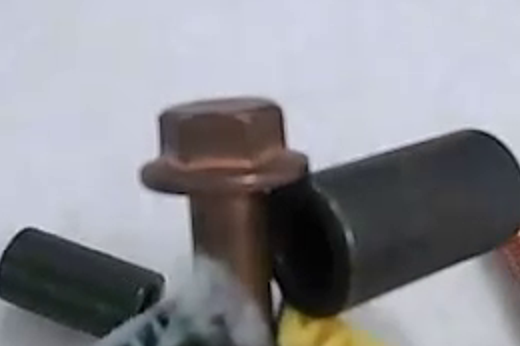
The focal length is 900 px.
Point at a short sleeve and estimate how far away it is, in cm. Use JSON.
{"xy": [79, 277], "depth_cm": 19.8}
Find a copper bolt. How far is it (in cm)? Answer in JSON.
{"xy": [215, 151], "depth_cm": 10.7}
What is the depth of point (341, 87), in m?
0.241
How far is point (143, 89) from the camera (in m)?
0.248
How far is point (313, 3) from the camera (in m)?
0.255
